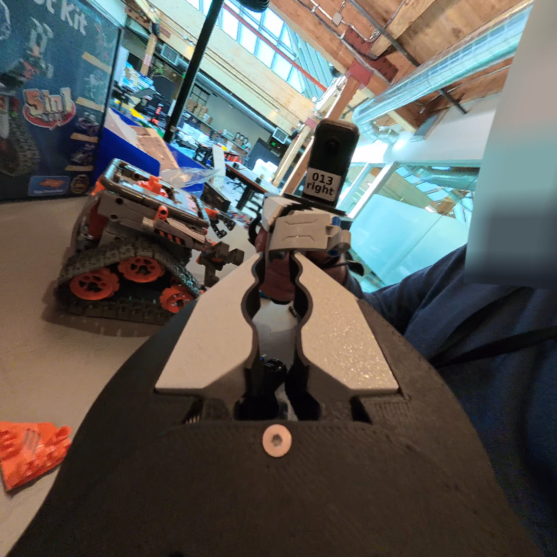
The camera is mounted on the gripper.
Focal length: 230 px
Prompt: How much more distant than the spot at pixel <445, 263> is the spot at pixel <112, 101>? I need it in feet.
Response: 6.3 ft

Prompt: What distance is the spot at pixel <3, 436> from the camera at? I need it in feet.
Response: 0.4 ft

Prompt: Which is more close to camera, the spot at pixel <97, 1> or the spot at pixel <418, 114>?
Response: the spot at pixel <418, 114>

Prompt: Find the distance between the spot at pixel <483, 47> and the camera. I need it in feet.
Response: 5.7 ft

Prompt: Find the distance between the spot at pixel <484, 33> and the camera. I need it in feet.
Response: 5.7 ft

